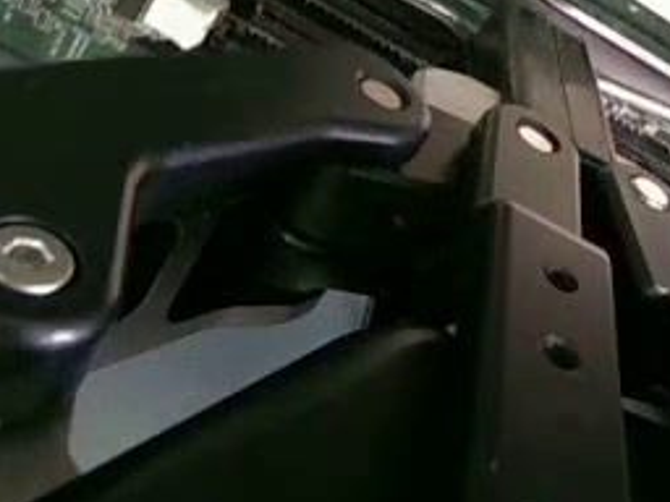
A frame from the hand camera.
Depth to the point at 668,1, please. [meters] 0.142
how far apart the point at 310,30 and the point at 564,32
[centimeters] 3.9
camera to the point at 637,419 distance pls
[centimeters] 9.1
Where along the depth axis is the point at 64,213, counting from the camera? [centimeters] 7.9
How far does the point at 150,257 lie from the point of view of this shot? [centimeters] 9.8
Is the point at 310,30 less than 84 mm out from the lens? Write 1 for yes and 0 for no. 0
